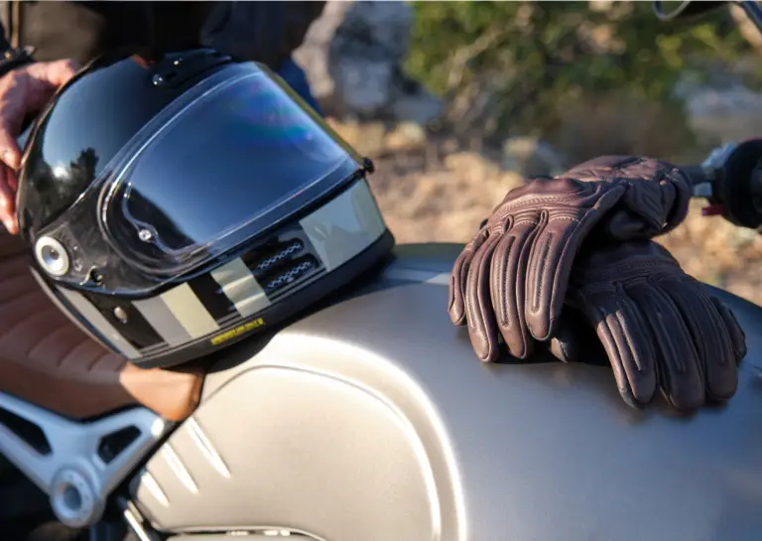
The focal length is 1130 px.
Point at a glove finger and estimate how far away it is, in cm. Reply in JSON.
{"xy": [557, 260], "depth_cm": 85.0}
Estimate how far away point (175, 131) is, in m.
1.010
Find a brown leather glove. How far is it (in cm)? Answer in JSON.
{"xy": [551, 245], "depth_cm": 85.8}
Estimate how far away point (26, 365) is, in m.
1.102
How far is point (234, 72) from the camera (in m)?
1.079
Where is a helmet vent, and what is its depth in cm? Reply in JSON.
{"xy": [290, 274], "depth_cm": 101.2}
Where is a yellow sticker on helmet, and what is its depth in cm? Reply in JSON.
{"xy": [237, 332], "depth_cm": 101.0}
